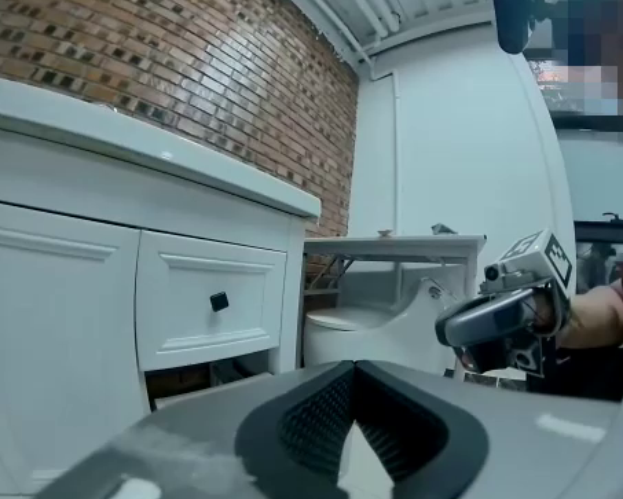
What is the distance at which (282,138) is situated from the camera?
3.523ft

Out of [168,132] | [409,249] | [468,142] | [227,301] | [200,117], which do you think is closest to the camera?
[168,132]

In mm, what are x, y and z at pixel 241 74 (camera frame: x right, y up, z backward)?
(-381, 874, -867)

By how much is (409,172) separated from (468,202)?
17.69 inches

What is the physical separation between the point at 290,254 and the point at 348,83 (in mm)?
1898

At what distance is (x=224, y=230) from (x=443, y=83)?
1.875 meters

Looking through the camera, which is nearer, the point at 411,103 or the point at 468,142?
the point at 468,142

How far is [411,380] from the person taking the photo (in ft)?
0.242

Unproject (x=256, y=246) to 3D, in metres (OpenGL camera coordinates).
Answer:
(-0.118, 0.006, -0.443)

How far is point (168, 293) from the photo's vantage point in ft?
1.035

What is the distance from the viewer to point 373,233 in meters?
1.382

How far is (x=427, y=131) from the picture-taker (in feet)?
3.982

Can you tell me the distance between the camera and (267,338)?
0.451 m

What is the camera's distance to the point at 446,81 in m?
1.141

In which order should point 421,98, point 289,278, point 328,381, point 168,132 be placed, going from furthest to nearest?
point 421,98 > point 289,278 > point 168,132 > point 328,381

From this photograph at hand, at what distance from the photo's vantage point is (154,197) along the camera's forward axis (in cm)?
30.2

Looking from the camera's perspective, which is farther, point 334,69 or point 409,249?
point 334,69

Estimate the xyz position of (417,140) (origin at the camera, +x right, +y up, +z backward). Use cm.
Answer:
(72.9, 78.6, -125.6)

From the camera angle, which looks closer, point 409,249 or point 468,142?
point 409,249

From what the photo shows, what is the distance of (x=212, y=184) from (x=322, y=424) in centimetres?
39.6

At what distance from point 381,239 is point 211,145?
78.7cm

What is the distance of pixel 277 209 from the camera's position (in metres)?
0.478

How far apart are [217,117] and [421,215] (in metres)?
1.222
